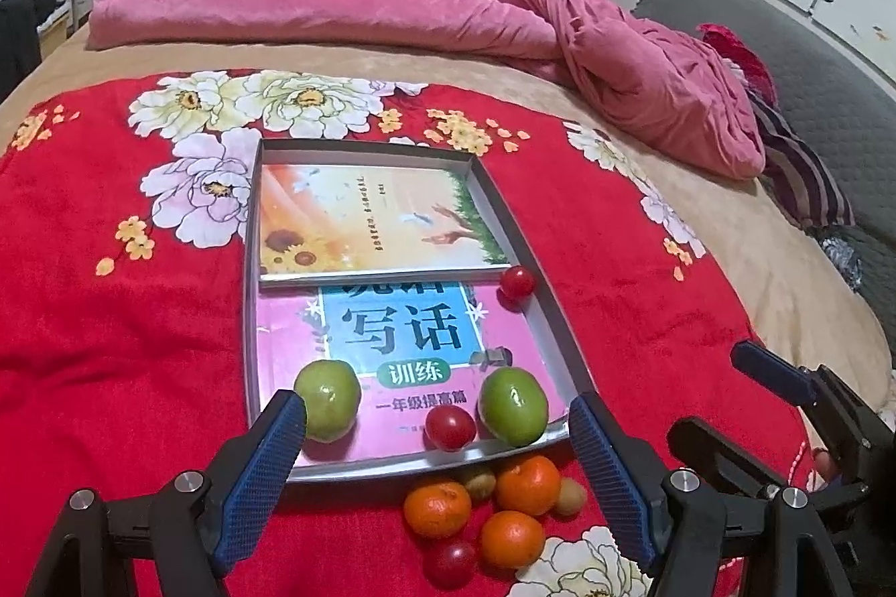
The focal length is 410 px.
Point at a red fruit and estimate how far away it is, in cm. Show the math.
Position in the image: (451, 429)
Edges: (430, 440), (468, 413)
Size in the image = sqrt((468 - 430)**2 + (440 - 413)**2) = 47 px
Real size ~ 2.8 cm
Depth = focal length * real size / size in the image = 410 * 2.8 / 47 = 24.4 cm
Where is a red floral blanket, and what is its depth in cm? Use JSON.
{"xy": [127, 283], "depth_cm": 23.6}
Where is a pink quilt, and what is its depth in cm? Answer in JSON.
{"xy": [518, 8], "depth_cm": 71.8}
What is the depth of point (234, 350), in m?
0.25
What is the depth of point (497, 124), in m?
0.51
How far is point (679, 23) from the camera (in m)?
1.48
